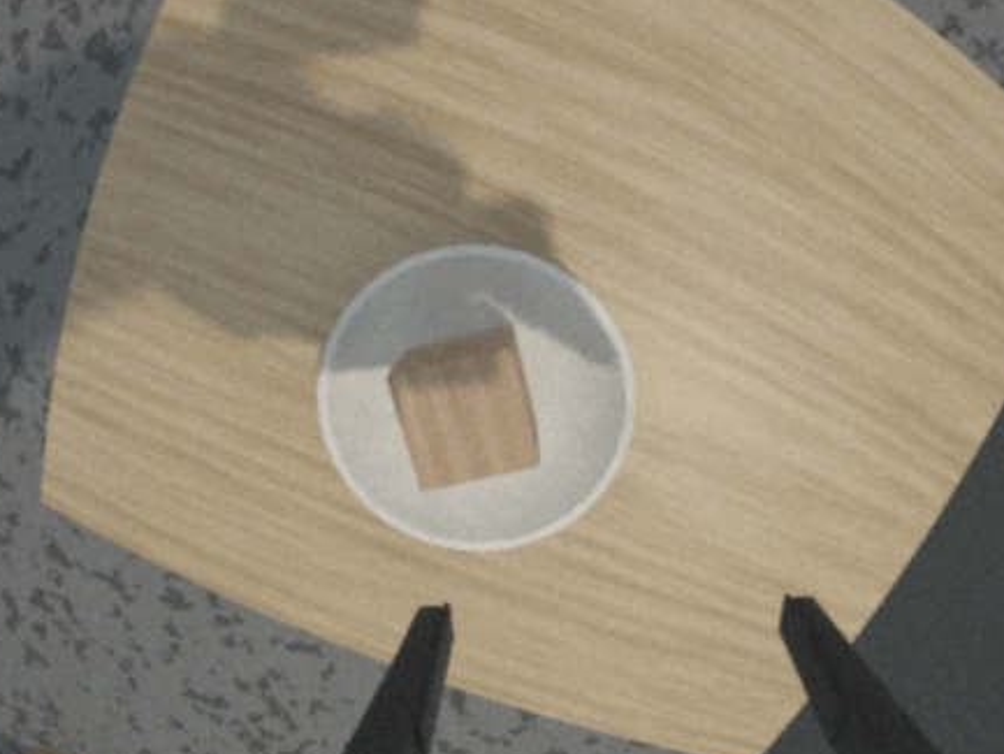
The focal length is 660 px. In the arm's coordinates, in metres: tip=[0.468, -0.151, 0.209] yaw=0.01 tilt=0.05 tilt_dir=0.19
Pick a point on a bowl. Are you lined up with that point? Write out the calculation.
Bowl: pixel (557, 374)
Going straight down, the gripper lands at: (574, 421)
Gap right in the image ≈ -0.006 m
Gap up in the image ≈ 0.015 m
Image right, in the arm's axes = (cos(yaw), sin(yaw)) = (cos(0.01), sin(0.01)) = (1.000, 0.010)
Image up, in the arm's axes = (-sin(yaw), cos(yaw)) = (-0.010, 1.000)
Move = gap right · image right + gap up · image up = -0.006 · (1.000, 0.010) + 0.015 · (-0.010, 1.000) = (-0.006, 0.015) m
New position = tip + move = (0.468, -0.151) + (-0.006, 0.015) = (0.462, -0.136) m
Distance to move = √((-0.006)² + 0.015²) = 0.016 m
Lined up (within 0.02 m)? 0.016 < 0.02, so yes
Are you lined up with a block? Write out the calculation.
Block: pixel (464, 409)
Going straight down, the gripper lands at: (574, 421)
Gap right in the image ≈ -0.033 m
Gap up in the image ≈ 0.015 m
Image right, in the arm's axes = (cos(yaw), sin(yaw)) = (cos(0.01), sin(0.01)) = (1.000, 0.010)
Image up, in the arm's axes = (-sin(yaw), cos(yaw)) = (-0.010, 1.000)
Move = gap right · image right + gap up · image up = -0.033 · (1.000, 0.010) + 0.015 · (-0.010, 1.000) = (-0.033, 0.015) m
New position = tip + move = (0.468, -0.151) + (-0.033, 0.015) = (0.435, -0.136) m
Distance to move = √((-0.033)² + 0.015²) = 0.036 m
Lined up (within 0.02 m)? 0.036 ≥ 0.02, so no
